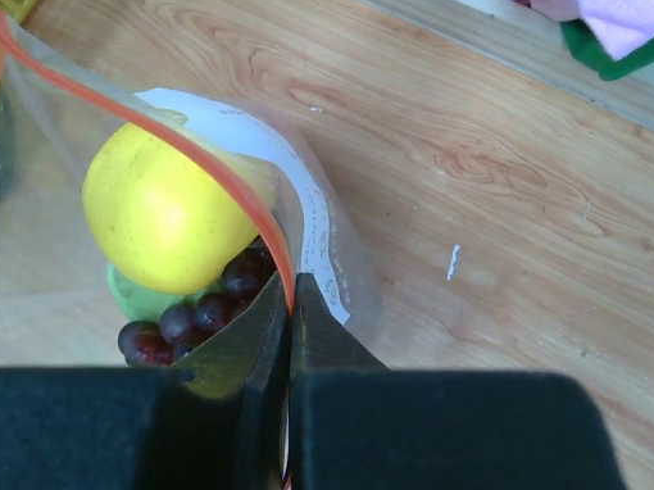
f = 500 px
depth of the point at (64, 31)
16.3 inches.
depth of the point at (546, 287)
14.1 inches.
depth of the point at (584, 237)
14.1 inches.
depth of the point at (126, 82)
15.9 inches.
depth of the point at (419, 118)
14.9 inches.
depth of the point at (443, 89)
14.9 inches.
